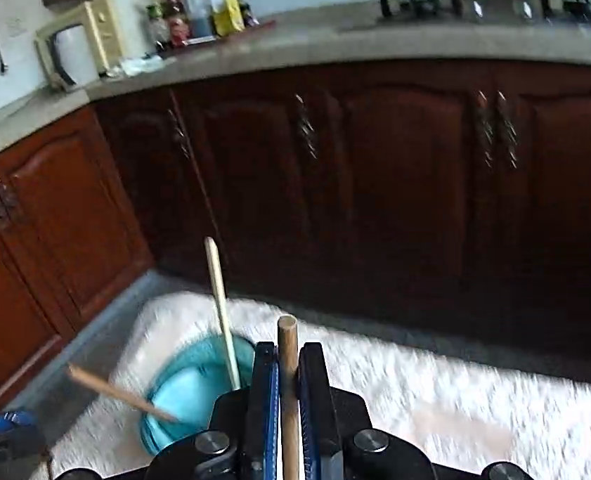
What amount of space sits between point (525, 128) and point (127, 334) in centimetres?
136.5

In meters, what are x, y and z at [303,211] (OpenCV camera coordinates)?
(0.020, -0.074, 1.125)

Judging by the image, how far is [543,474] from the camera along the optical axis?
297 millimetres

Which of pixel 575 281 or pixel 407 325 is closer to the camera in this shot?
pixel 575 281

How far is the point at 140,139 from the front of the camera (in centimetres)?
126.4

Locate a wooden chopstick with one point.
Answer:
[290,444]

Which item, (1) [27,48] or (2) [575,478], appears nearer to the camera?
(2) [575,478]

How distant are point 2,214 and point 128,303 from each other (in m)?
0.625

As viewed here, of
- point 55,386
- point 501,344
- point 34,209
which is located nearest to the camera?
point 501,344

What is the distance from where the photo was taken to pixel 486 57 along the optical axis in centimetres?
69.3

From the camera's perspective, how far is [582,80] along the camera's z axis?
0.619 m

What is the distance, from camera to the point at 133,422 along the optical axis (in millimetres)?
456

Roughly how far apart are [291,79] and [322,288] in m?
0.610

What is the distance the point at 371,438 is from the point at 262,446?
0.022 metres

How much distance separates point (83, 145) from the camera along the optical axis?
4.185 ft

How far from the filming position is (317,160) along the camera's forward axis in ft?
3.318

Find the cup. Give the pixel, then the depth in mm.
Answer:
[190, 395], 375 mm

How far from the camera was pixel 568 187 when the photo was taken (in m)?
0.740

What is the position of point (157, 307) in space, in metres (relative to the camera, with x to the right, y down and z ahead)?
(-0.195, 0.096, 0.591)
